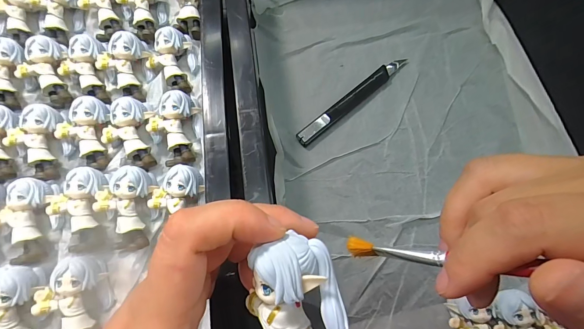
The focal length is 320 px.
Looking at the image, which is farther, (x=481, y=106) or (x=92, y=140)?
(x=481, y=106)

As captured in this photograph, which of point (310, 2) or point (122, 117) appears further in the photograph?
point (310, 2)

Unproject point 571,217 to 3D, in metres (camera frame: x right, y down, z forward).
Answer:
(0.079, 0.015, 0.090)

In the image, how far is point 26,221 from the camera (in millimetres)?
234

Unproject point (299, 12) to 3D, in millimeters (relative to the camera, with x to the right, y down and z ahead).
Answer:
(8, -169, 353)

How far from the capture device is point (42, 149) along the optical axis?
25.3 centimetres

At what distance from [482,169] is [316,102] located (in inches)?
8.38

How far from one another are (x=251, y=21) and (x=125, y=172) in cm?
20.5

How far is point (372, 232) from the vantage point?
277mm

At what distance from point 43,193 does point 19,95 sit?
4.20 inches

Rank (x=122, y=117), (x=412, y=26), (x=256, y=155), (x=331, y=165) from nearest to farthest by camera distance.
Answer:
(x=256, y=155) → (x=122, y=117) → (x=331, y=165) → (x=412, y=26)

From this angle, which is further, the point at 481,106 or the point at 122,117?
the point at 481,106

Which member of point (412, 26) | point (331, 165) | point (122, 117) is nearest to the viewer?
point (122, 117)

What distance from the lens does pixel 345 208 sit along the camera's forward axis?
0.283 metres

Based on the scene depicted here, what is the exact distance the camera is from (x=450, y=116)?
31.6 centimetres

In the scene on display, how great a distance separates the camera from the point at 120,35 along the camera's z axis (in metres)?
0.274

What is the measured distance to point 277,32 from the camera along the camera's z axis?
13.47 inches

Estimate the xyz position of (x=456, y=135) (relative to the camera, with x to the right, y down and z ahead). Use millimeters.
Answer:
(160, -28, 308)

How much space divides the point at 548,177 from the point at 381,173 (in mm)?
184

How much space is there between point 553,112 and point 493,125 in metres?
0.047

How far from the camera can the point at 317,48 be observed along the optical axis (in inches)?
13.30

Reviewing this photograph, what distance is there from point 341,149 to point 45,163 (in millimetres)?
249

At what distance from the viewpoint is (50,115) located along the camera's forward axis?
0.257 meters
